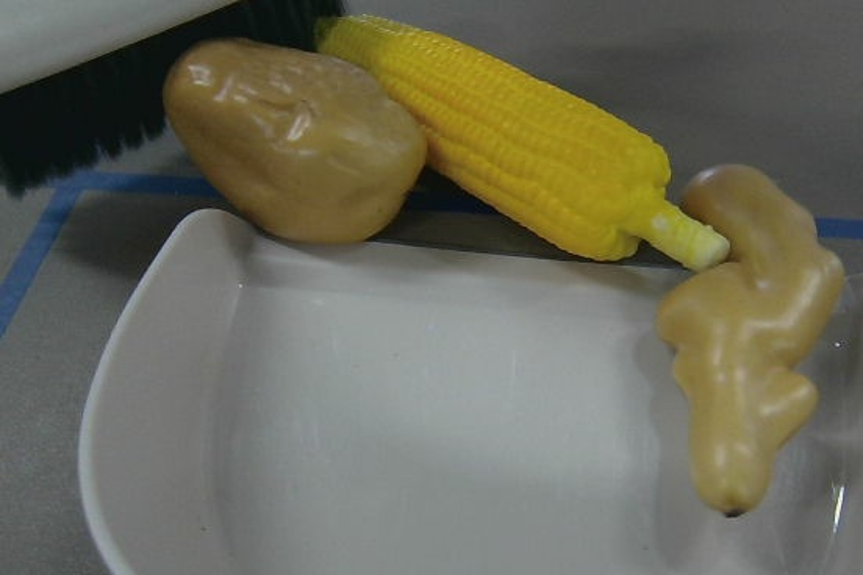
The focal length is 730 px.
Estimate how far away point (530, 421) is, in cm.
23.0
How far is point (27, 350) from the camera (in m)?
0.243
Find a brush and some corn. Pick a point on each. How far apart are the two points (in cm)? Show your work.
Brush: pixel (96, 33), depth ≈ 20.9 cm
Corn: pixel (526, 146), depth ≈ 23.9 cm
Offset across the image ≈ 12.7 cm
Depth offset = 23.9 - 20.9 = 3.0 cm
Distance = √(offset across the image² + depth offset²) = √(12.7² + 3.0²) = 13.0 cm
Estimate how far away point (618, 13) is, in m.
0.362
